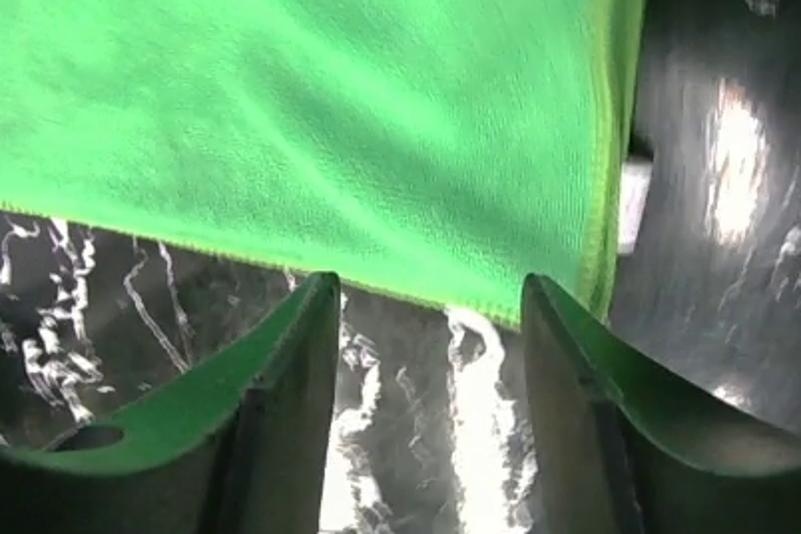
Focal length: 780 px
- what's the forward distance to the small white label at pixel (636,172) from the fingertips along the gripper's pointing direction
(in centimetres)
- In the pointing direction, the distance still to close between the jaws and the small white label at pixel (636,172) is 6 cm.
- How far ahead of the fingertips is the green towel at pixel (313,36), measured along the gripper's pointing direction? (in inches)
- The forward distance from the fingertips along the tool axis to the green towel at pixel (313,36) is 4 in.
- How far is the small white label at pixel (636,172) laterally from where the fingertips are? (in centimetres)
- The lateral move that lines the hand up with the small white label at pixel (636,172) is 6 cm to the right.
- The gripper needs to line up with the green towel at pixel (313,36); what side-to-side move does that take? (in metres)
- The lateral shift required before the jaws line up with the green towel at pixel (313,36) is 0.03 m to the left.
